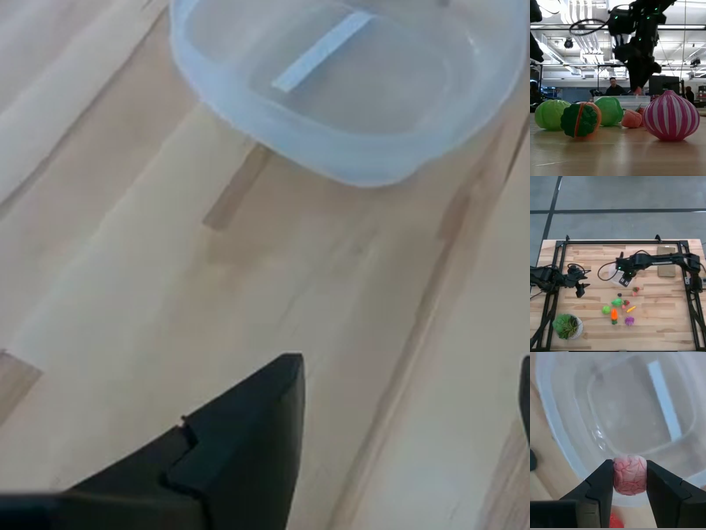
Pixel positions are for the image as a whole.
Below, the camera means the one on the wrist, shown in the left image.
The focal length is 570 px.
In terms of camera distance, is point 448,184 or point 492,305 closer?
point 492,305

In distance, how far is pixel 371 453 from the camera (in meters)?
0.236

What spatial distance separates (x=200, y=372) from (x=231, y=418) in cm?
18.5

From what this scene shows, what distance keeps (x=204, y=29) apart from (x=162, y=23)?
38 millimetres

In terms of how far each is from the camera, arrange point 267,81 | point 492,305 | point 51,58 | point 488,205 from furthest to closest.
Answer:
point 51,58, point 267,81, point 488,205, point 492,305

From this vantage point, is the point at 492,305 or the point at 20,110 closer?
the point at 492,305

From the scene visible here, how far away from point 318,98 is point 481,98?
94 mm

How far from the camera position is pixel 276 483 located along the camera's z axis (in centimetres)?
8.4

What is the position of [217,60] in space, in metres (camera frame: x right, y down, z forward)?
(-0.026, -0.117, 0.337)

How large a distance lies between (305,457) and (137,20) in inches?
10.80

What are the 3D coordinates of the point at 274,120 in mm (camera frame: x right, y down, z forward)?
(6, -65, 259)

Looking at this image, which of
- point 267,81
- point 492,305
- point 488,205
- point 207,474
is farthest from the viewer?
point 267,81

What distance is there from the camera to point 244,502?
0.070 metres

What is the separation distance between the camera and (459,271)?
27.0 centimetres

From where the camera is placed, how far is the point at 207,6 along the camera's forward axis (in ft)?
1.078

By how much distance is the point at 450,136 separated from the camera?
25.7 centimetres

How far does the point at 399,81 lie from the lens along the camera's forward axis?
0.323 meters

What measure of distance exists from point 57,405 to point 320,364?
0.374 ft

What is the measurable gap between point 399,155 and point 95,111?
0.174m

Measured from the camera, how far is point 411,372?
0.820 ft

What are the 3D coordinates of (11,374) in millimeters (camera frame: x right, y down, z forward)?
(-108, 48, 268)

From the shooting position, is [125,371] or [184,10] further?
[184,10]

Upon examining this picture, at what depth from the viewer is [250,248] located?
0.285 metres
